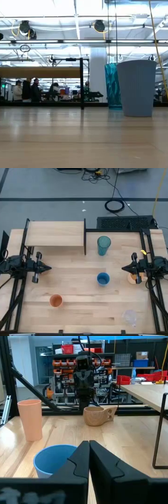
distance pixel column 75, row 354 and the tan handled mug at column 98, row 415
185.5 centimetres
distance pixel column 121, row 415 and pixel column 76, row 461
69.6 centimetres
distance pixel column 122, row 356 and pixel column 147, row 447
421.5 centimetres
